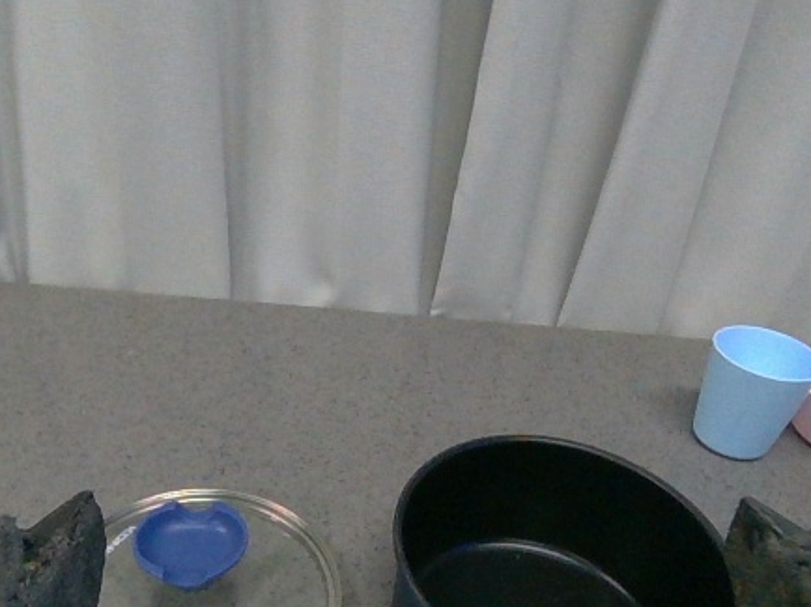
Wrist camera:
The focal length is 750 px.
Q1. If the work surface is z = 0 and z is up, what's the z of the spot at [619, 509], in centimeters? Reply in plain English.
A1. Its height is 6.2 cm.

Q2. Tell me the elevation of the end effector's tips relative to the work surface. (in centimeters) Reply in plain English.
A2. The tips are 27.5 cm up.

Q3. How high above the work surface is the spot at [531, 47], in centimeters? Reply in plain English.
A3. It's 25.5 cm up.

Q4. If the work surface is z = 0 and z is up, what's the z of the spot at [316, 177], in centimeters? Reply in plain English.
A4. It's 13.0 cm up.

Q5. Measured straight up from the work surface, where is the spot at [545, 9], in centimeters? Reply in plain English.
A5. Its height is 28.2 cm.

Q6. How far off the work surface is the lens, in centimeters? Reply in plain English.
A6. It's 34.6 cm up.

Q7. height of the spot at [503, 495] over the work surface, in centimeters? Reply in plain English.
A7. It's 4.7 cm up.

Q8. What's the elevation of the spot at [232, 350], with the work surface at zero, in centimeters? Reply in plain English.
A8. It's 0.0 cm up.

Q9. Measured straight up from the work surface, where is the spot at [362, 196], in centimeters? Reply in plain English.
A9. It's 11.9 cm up.

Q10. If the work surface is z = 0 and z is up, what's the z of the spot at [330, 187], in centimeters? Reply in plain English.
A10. It's 12.2 cm up.

